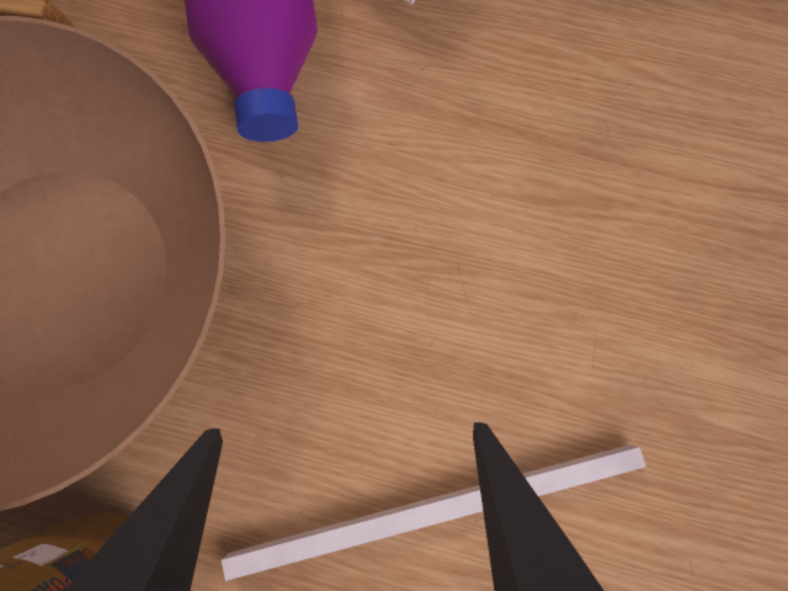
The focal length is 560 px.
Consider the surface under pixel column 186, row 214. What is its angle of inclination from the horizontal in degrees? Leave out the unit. 47
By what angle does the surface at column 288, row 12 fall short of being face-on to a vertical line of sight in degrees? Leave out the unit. 53
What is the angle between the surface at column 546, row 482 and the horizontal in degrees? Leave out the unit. 0
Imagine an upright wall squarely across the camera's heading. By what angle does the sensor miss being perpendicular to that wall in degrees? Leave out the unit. 9
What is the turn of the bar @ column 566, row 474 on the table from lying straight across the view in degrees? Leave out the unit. 15
